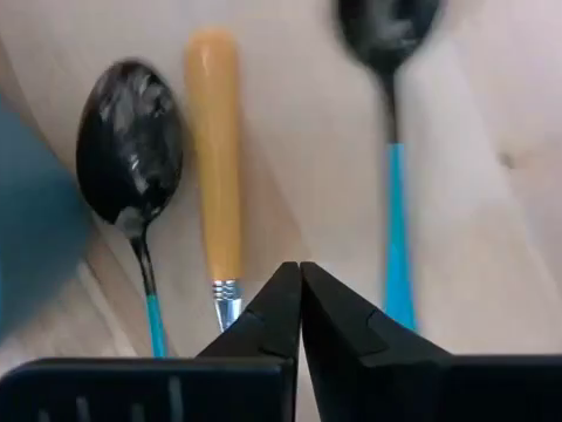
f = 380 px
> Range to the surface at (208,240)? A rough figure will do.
6 in
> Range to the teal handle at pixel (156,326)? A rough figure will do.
6 in
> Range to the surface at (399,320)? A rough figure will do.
6 in
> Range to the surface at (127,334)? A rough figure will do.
6 in
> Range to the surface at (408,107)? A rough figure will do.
6 in
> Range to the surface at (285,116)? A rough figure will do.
6 in
